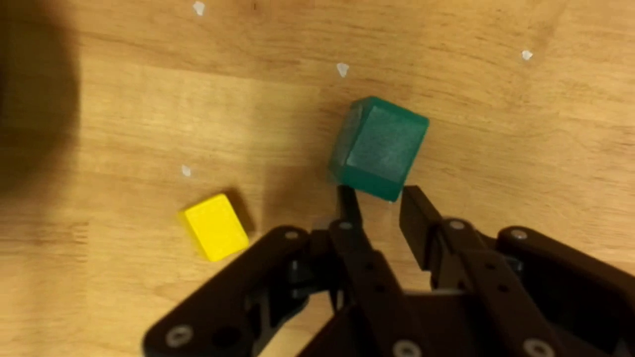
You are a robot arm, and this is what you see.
Distance of point column 218, row 94 from the lens? Report lengths in mm.

Maybe 177 mm.

I need to know which of the yellow block at column 216, row 227 and point column 282, row 232 is farther from the camera.

The yellow block at column 216, row 227, it's more distant.

Roughly how far is the green block at column 387, row 144 from point column 218, row 94 in the actual scene? Report lengths in mm.

I'd say 86 mm.

Who's closer to the camera, point column 515, row 175 or the green block at column 387, row 144?

The green block at column 387, row 144 is nearer the lens.

Does point column 449, row 286 lie beyond 200 mm of the camera? (yes/no)

no

distance camera point column 313, row 238
Report lengths in mm.

It's about 127 mm away.

Please report the distance between the lens and point column 89, row 94. Report lengths in mm.

Roughly 172 mm.

i need the depth for point column 226, row 49
Report lengths in mm.

The depth is 173 mm.

